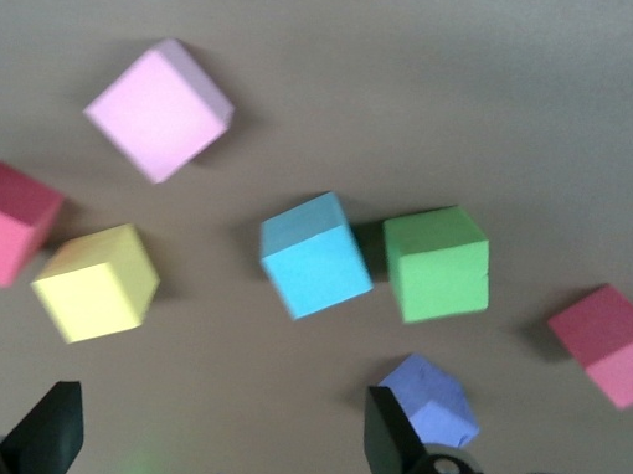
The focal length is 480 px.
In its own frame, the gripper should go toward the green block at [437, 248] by 139 mm to the right and 33 mm up.
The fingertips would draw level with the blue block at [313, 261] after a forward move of 181 mm.
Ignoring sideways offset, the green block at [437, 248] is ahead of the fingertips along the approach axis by 178 mm.
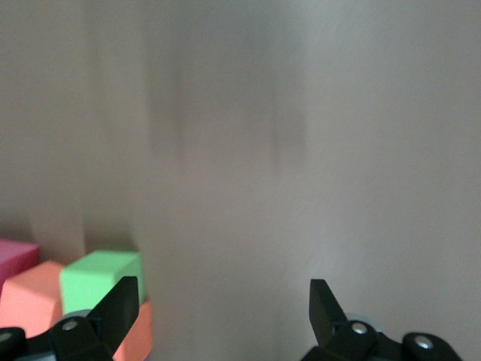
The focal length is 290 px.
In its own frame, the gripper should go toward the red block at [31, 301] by 213 mm to the left and 74 mm down.
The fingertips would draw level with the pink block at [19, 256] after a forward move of 172 mm.
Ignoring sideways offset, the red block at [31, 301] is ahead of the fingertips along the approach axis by 134 mm.
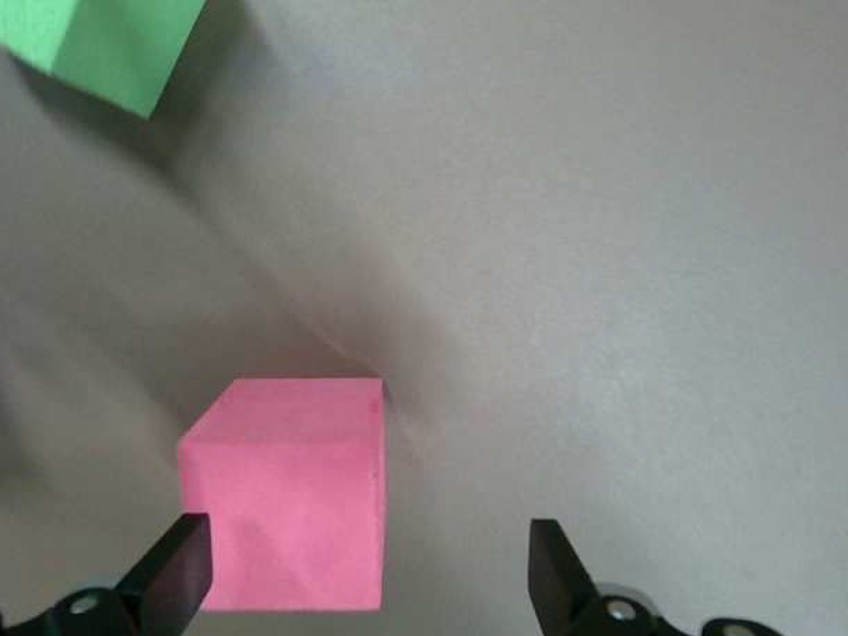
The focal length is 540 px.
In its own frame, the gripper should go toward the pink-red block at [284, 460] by 24 mm to the left and 30 mm up.
